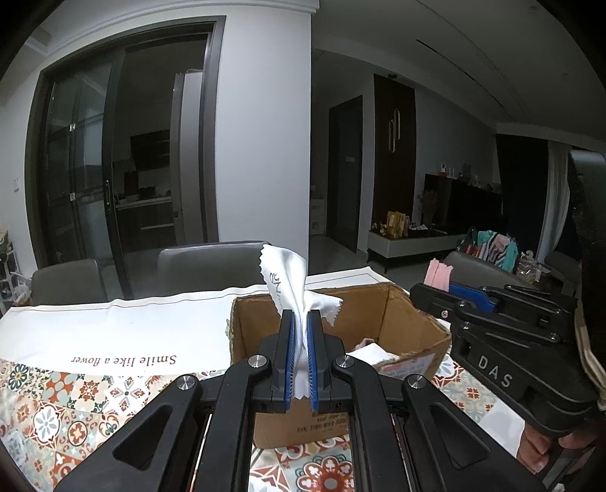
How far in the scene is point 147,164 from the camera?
265.2 cm

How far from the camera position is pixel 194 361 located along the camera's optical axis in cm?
35.6

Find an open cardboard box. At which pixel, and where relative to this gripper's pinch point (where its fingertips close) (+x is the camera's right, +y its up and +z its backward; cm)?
(401,314), offset (14.5, -4.6, -17.3)

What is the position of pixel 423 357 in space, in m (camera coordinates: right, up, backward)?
(0.125, -0.102, -0.197)

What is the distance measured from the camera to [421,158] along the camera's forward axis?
2528 millimetres

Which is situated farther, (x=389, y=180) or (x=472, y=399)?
(x=389, y=180)

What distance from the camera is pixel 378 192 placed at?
8.128ft

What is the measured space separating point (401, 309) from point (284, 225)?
1.22 m

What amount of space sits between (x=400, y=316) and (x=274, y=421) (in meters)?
0.22

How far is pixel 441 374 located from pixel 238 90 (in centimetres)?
153.5

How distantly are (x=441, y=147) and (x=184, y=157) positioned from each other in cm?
316.3

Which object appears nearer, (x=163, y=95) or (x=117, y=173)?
(x=163, y=95)

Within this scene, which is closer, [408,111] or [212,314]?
[212,314]

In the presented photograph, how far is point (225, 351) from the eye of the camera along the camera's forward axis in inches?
15.42

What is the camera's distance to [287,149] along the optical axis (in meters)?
1.31

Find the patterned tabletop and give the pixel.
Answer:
(75, 401)

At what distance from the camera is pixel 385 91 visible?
81.75 inches

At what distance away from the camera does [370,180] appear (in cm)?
251.8

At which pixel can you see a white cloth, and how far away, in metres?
(289, 282), 0.144 metres

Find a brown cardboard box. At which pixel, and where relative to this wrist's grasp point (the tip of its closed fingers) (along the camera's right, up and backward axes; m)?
(413,329), offset (0.152, -0.062, -0.147)

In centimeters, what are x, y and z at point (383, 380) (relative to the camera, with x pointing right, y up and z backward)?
(3.1, -4.6, -7.5)

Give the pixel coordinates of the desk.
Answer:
(94, 333)
